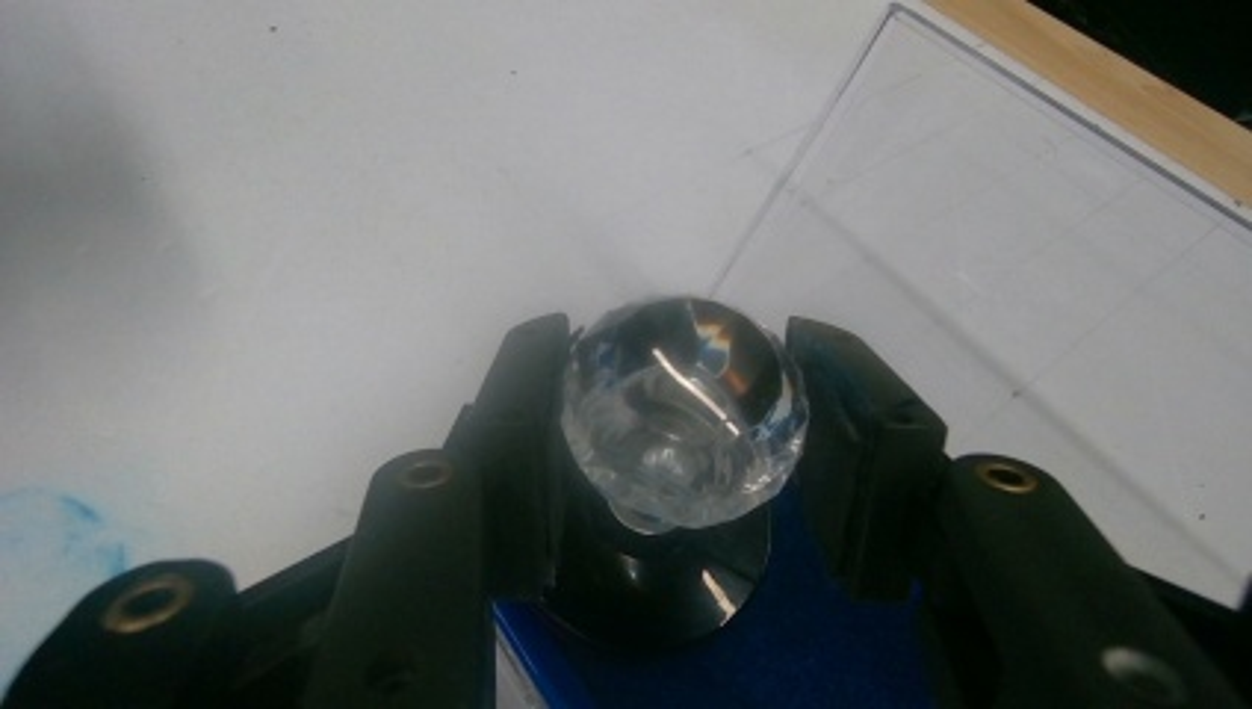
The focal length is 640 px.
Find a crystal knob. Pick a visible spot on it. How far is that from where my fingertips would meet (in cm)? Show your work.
Where the fingertips would meet: pixel (675, 403), depth ≈ 11.2 cm
Crystal knob: pixel (683, 412), depth ≈ 8.5 cm
Forward = object depth − fingertip depth = 8.5 − 11.2 = -2.7 cm
Right of the fingertips ≈ -0.1 cm
Down from the fingertips ≈ -0.1 cm
Total distance = √(forward² + right² + down²) = √((-2.7)² + (-0.1)² + (-0.1)²) = 2.7 cm
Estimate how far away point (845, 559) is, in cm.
8.4
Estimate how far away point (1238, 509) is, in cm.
17.3
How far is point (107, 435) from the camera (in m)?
0.154
